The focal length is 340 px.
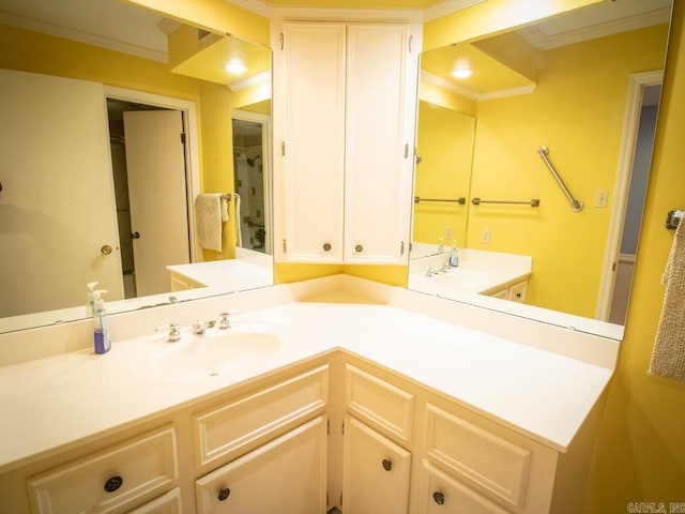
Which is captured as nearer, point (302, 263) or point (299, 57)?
point (299, 57)

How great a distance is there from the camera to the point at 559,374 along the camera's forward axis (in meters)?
1.06

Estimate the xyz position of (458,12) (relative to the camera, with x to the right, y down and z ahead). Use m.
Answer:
(0.47, -0.98, 1.35)

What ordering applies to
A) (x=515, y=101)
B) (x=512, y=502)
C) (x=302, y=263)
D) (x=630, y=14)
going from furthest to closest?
(x=302, y=263) → (x=515, y=101) → (x=630, y=14) → (x=512, y=502)

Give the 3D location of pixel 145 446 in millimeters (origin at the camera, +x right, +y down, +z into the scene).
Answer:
(-502, 480, 854)

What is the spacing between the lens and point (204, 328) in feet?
4.37

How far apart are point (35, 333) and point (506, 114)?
1.88 meters

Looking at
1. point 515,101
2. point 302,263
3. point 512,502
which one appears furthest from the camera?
point 302,263

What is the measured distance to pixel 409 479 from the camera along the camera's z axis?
43.1 inches

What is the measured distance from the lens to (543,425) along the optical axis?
815mm

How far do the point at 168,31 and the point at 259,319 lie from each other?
1170 mm

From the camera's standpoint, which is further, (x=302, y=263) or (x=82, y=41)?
(x=302, y=263)

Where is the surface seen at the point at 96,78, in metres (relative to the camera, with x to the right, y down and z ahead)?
(-0.84, -0.61, 1.15)

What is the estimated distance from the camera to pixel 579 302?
3.99 ft

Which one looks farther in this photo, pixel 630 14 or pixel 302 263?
pixel 302 263

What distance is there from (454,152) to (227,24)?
111cm

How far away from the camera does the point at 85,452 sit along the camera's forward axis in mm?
782

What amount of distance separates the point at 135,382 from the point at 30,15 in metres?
1.15

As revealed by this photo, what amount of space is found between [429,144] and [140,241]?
1313 millimetres

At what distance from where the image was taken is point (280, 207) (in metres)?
1.57

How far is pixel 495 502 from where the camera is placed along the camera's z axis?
2.97 feet

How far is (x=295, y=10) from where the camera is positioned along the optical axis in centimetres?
142

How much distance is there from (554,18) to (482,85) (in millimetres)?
320
